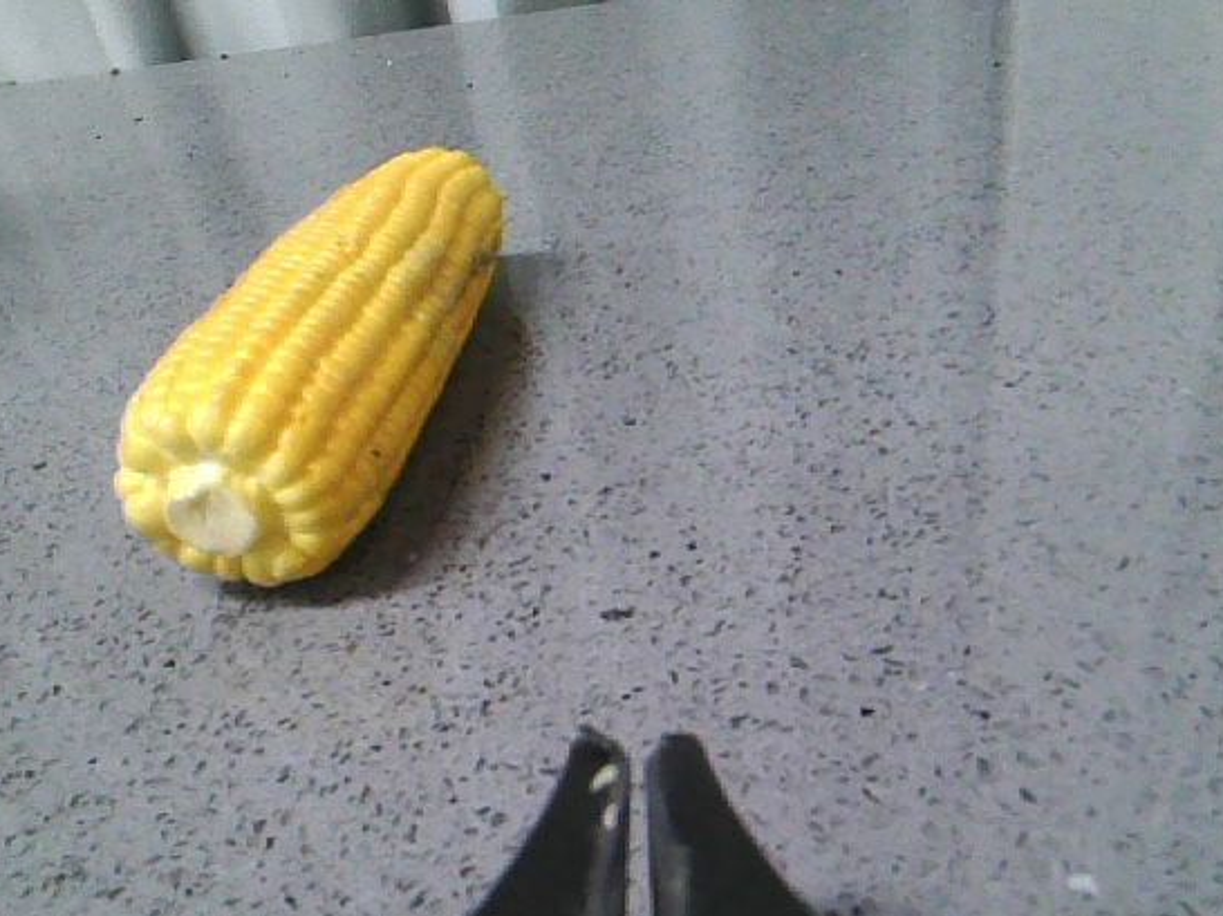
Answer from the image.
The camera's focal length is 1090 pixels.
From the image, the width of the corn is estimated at 48 millimetres.
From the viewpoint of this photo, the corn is 198 millimetres away.
